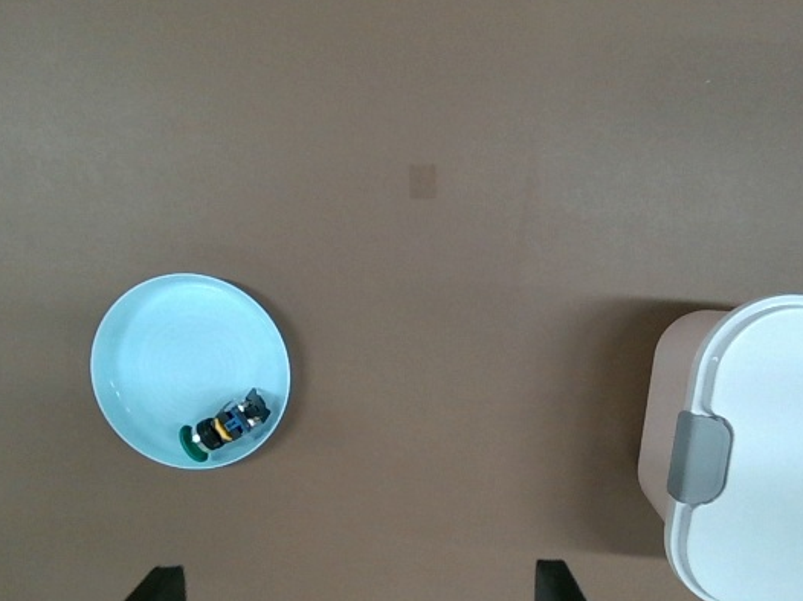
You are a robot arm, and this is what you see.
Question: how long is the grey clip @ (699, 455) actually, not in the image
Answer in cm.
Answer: It measures roughly 6.7 cm.

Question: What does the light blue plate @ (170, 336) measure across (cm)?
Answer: 18.5 cm wide.

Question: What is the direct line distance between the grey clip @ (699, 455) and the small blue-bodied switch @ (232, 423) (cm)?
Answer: Roughly 37.9 cm in a straight line.

